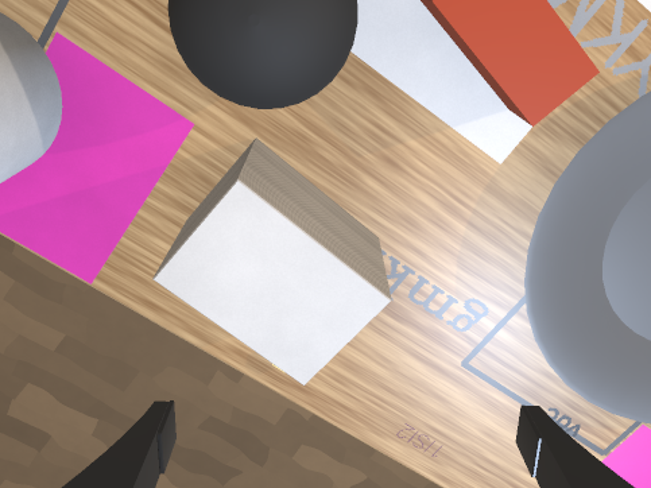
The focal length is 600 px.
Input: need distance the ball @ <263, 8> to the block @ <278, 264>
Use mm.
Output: 90 mm
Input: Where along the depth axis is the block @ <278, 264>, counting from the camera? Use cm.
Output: 22.2 cm
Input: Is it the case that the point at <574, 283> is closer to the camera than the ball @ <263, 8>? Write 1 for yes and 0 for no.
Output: 0
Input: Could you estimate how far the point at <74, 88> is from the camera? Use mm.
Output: 256 mm
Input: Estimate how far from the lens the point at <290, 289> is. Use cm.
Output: 22.7 cm
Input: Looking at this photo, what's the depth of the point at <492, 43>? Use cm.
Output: 21.6 cm
